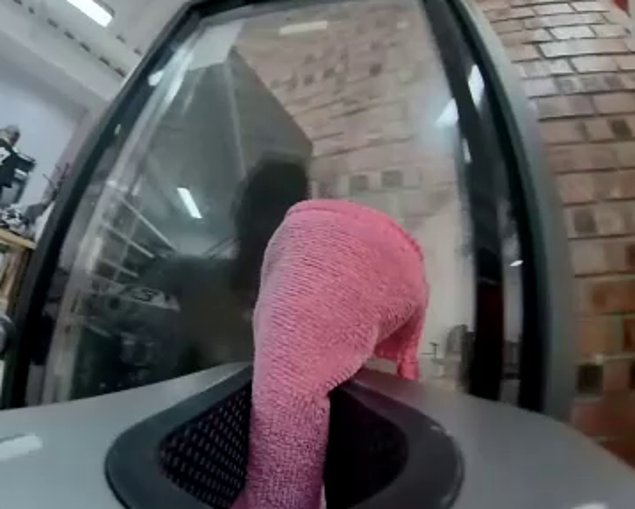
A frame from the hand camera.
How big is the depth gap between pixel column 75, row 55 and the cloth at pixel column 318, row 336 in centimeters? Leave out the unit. 163.8
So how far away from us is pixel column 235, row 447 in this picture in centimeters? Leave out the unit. 8.4
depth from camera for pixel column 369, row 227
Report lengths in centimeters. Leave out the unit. 10.1
